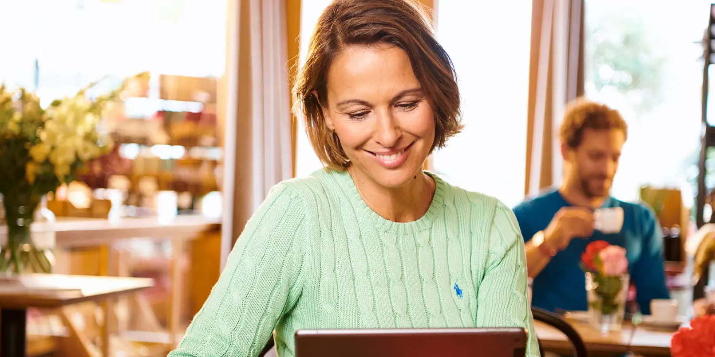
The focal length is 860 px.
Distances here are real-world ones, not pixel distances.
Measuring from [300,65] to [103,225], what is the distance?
3.25 m

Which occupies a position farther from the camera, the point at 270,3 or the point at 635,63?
the point at 635,63

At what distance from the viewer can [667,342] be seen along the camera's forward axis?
2025 millimetres

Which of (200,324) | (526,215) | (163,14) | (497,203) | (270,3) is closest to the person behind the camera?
(200,324)

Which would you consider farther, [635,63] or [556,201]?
[635,63]

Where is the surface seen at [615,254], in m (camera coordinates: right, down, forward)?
(0.68, 0.20, 2.25)

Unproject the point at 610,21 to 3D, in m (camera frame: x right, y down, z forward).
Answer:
(1.69, -1.05, 5.74)

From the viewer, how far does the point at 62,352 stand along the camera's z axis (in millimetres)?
4149

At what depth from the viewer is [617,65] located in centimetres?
576

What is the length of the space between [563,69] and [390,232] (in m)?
2.14

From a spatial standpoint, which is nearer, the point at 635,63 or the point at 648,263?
the point at 648,263

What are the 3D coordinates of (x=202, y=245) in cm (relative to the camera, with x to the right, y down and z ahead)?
(-98, 43, 548)

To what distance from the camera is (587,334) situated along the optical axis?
217cm

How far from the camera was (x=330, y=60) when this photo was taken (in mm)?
1355

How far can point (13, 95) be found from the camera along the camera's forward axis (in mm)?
2648

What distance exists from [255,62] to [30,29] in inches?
145

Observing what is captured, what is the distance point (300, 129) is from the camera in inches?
92.3

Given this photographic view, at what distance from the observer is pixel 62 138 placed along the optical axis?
8.52 feet

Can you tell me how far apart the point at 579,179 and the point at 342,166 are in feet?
4.95

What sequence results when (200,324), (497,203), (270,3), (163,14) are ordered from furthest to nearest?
(163,14), (270,3), (497,203), (200,324)

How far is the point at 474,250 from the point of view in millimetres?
1434

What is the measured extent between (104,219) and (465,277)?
4.04 metres

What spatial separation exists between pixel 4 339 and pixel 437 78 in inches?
59.7
